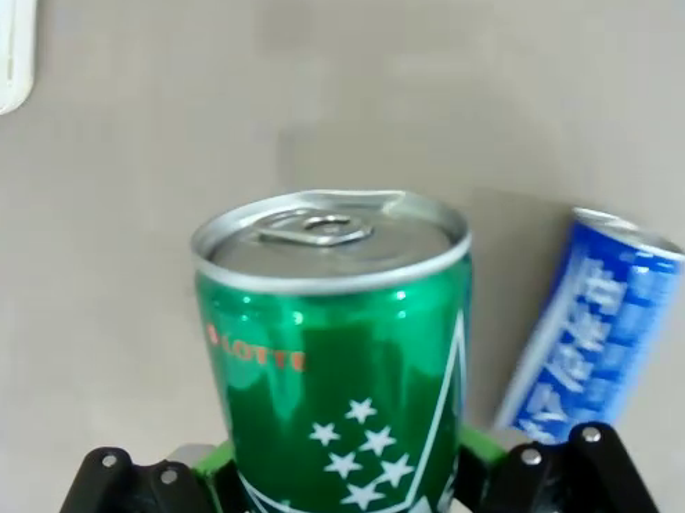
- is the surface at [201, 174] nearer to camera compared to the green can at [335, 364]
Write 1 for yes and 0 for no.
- 0
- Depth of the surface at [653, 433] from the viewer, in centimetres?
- 25.4 centimetres
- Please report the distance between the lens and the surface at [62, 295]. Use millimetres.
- 207 millimetres
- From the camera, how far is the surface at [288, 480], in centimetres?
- 9.7 centimetres
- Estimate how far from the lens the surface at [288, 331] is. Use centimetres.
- 8.4 centimetres
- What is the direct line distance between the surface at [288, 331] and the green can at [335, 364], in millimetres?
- 10 millimetres
